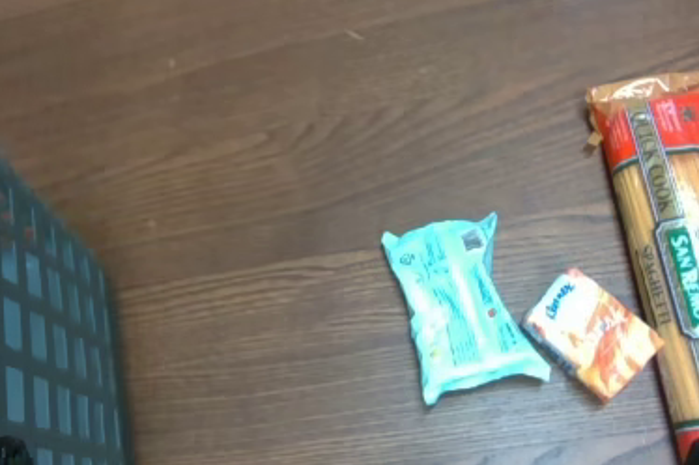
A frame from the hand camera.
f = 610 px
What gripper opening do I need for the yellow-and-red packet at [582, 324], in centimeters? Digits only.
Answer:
7.2
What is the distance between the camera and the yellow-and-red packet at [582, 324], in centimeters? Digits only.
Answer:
38.9
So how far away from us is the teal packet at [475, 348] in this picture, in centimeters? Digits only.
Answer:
39.3
